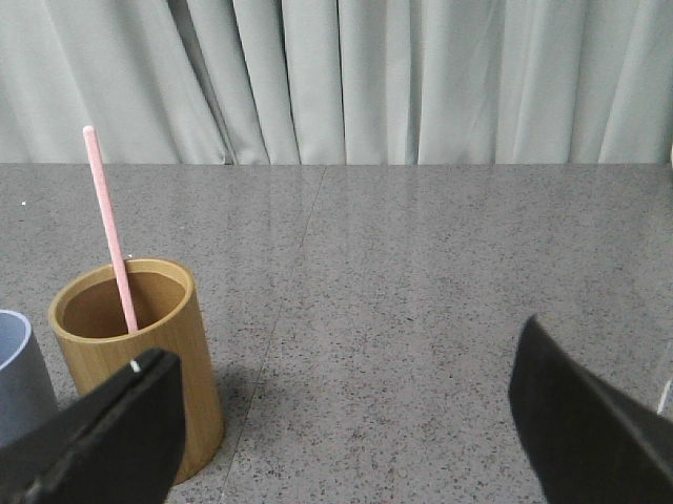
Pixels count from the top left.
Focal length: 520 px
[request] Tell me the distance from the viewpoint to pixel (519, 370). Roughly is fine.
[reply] roughly 11 centimetres
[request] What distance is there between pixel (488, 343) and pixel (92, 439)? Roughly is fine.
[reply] roughly 41 centimetres
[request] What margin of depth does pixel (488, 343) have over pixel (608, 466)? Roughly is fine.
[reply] roughly 37 centimetres
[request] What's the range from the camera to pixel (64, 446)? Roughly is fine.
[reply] roughly 8 centimetres
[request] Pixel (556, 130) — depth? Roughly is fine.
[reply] roughly 73 centimetres
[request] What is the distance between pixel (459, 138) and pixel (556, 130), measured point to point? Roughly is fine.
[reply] roughly 13 centimetres
